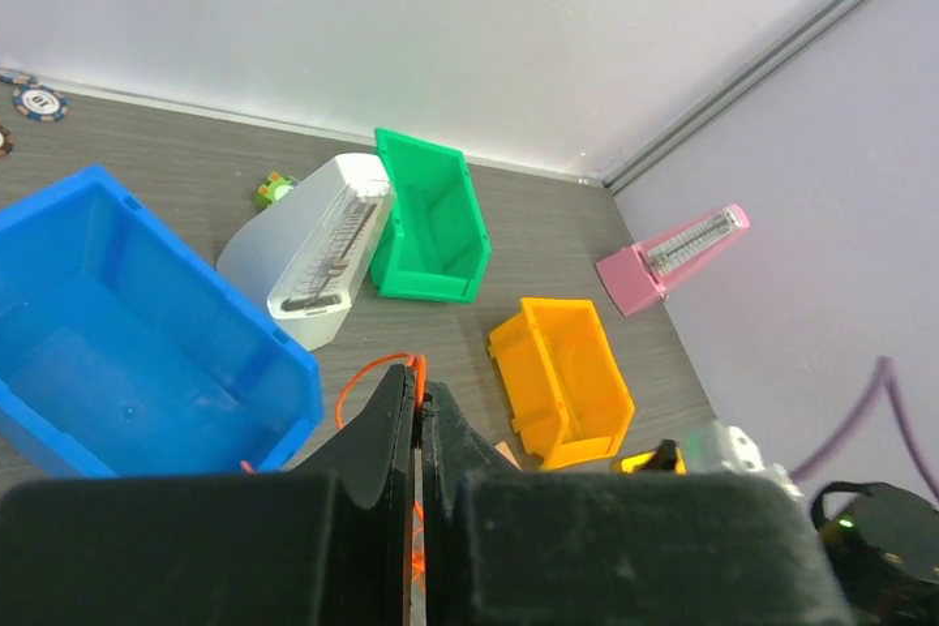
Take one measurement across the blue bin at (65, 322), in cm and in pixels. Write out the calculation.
True size ≈ 16.4 cm
Opposite edges: (13, 443), (188, 248)
Apparent size = √((188 - 13)² + (443 - 248)²) = 262 px
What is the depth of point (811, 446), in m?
0.807
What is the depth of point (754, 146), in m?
0.862
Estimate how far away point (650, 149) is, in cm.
97.5
